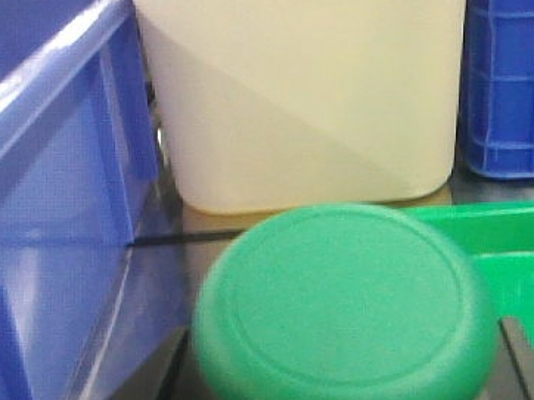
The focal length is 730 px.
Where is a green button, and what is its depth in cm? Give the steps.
Position in the image: (345, 326)
Edges: (193, 328), (496, 328)
Apparent size = 496 - 193 = 303 px
True size: about 3.5 cm
Distance from the camera = focal length * true size / apparent size = 730 * 3.5 / 303 = 8.4 cm
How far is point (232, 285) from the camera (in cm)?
8.8
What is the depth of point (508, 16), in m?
0.530
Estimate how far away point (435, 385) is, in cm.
7.8
